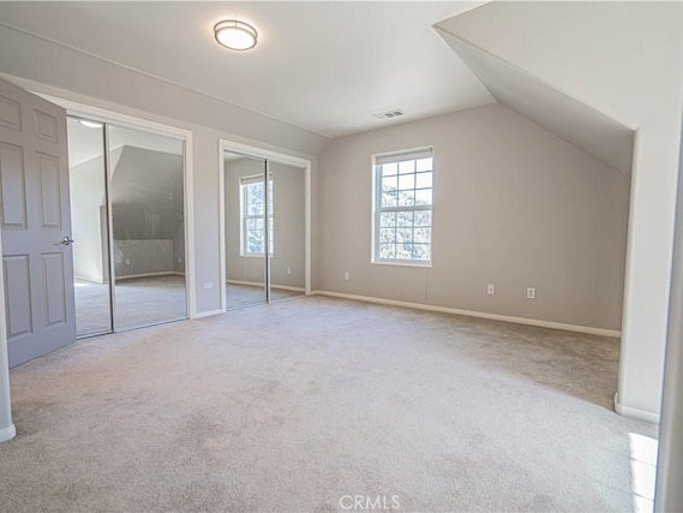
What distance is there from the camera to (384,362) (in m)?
2.75

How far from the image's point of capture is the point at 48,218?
9.17ft

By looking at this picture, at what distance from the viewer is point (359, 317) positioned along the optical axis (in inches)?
164

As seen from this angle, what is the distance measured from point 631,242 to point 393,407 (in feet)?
5.19

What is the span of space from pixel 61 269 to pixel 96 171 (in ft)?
5.14

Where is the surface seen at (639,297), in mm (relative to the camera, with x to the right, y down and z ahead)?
(1590, 218, 1945)

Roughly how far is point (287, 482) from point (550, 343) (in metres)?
2.87

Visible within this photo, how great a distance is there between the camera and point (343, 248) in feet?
18.0

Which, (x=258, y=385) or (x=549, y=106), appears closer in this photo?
(x=258, y=385)

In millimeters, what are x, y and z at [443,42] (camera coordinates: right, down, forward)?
(782, -1652, 2741)

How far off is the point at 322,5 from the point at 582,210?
10.2 ft

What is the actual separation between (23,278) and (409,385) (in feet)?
9.75

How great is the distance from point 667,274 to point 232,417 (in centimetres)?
240

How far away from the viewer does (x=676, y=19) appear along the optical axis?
1784 millimetres

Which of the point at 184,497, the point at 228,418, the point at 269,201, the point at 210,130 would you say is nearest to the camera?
the point at 184,497

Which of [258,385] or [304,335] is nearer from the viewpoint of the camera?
[258,385]

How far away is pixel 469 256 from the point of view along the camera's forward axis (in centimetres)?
436

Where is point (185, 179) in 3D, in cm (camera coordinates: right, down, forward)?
(-180, -88, 395)

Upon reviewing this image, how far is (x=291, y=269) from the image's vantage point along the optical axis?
5872mm

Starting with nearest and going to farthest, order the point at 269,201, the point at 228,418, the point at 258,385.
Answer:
the point at 228,418
the point at 258,385
the point at 269,201

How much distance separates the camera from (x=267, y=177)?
512cm

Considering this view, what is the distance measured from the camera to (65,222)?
9.75 feet

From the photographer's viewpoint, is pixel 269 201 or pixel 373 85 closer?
pixel 373 85
